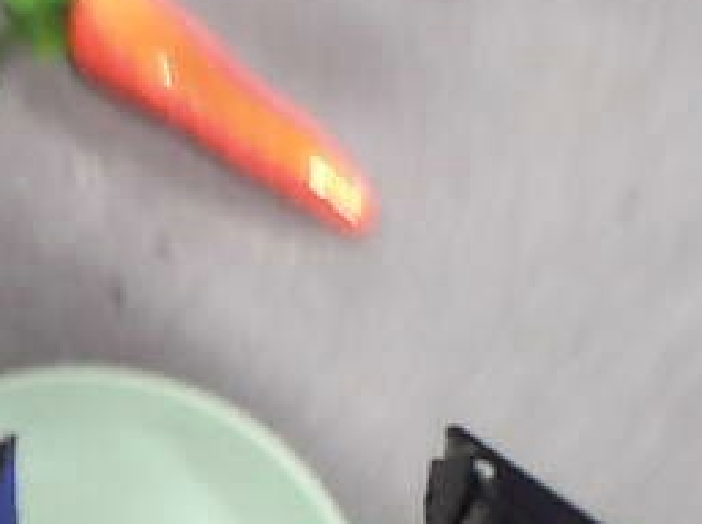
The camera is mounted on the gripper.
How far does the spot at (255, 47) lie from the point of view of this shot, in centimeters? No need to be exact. 49 cm.
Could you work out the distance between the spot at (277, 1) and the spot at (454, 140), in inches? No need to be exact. 4 in.
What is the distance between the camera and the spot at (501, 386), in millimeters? 414 mm.
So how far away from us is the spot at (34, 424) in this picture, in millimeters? 406 mm.
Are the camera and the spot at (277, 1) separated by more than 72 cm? No.
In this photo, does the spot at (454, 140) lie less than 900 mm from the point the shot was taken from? Yes.
